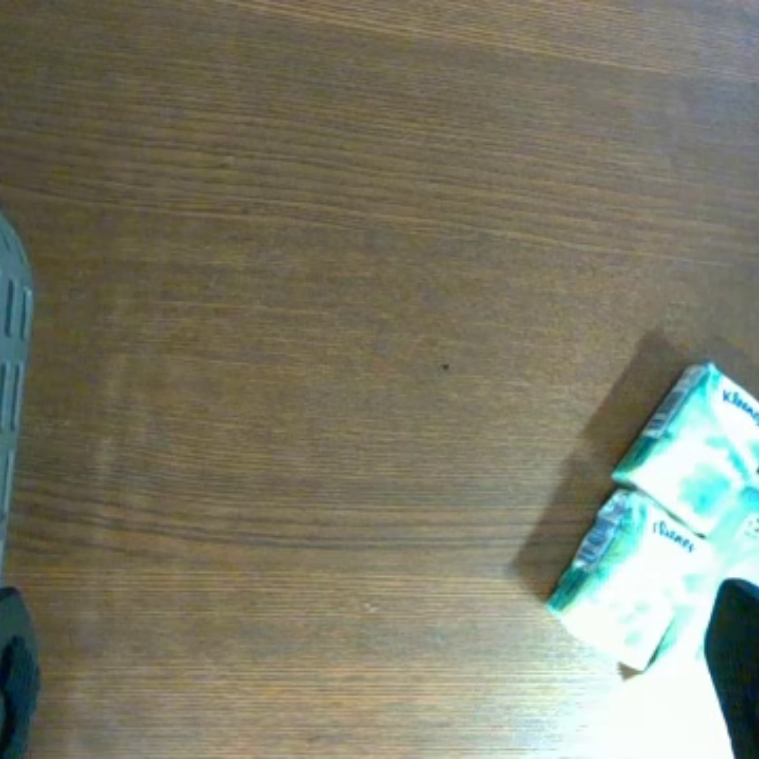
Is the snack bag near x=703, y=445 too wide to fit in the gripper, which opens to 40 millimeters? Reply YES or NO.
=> YES
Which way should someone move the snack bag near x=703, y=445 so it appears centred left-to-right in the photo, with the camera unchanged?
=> left
